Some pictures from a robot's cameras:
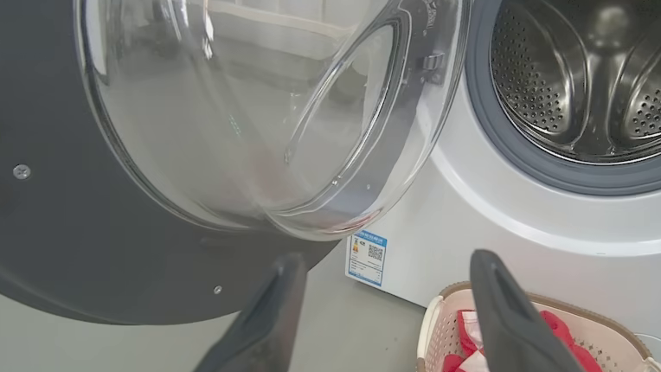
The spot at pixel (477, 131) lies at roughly 615 mm from the camera.
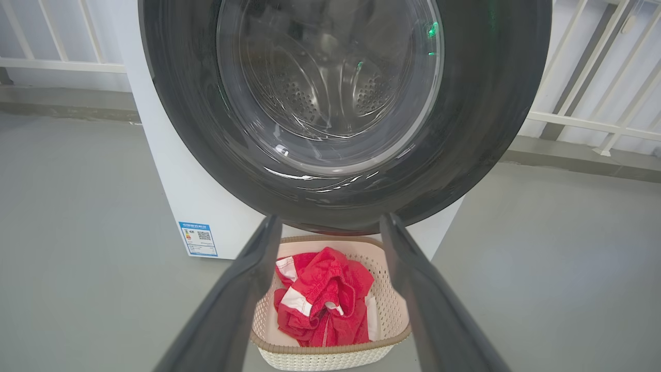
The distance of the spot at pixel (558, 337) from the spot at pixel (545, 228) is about 505 mm.
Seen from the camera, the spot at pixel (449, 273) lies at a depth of 732 mm.
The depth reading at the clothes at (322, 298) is 453 mm.
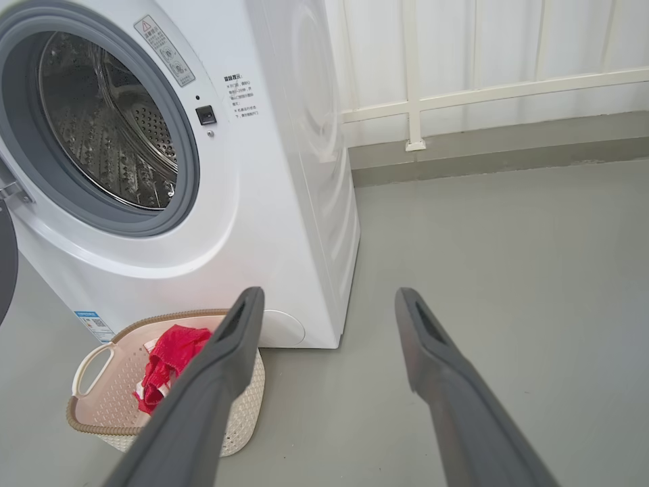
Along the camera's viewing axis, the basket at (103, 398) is 591 mm out.
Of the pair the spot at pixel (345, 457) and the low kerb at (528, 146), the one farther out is the low kerb at (528, 146).
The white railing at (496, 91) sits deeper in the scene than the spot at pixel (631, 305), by 608 mm.
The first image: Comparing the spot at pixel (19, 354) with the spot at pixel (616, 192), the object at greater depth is the spot at pixel (19, 354).
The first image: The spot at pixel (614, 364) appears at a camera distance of 526 mm.
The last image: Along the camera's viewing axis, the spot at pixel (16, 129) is 559 mm out.
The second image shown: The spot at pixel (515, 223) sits 965 mm from the camera.
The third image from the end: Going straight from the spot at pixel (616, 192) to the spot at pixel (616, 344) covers 225 mm.
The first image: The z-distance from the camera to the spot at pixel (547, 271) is 607 mm.
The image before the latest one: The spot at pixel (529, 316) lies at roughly 653 mm from the camera.
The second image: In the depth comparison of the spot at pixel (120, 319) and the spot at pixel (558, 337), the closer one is the spot at pixel (120, 319).
